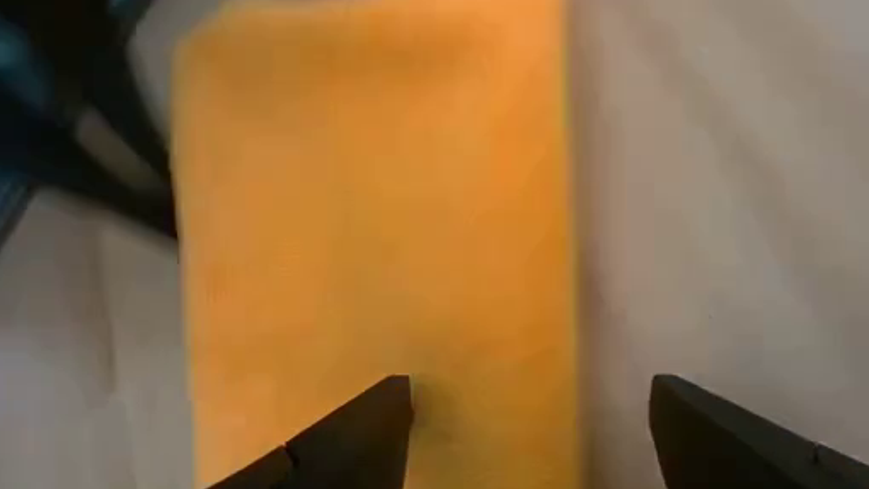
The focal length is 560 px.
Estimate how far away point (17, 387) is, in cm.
22.1
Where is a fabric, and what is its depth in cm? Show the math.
Position in the image: (372, 109)
Opposite edges: (189, 309), (573, 293)
Apparent size = sqrt((573 - 189)^2 + (309 - 293)^2) = 384 px
Real size: about 10.0 cm
Depth = focal length * real size / apparent size = 560 * 10.0 / 384 = 14.6 cm
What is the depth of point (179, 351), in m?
0.186
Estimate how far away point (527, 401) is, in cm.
12.9
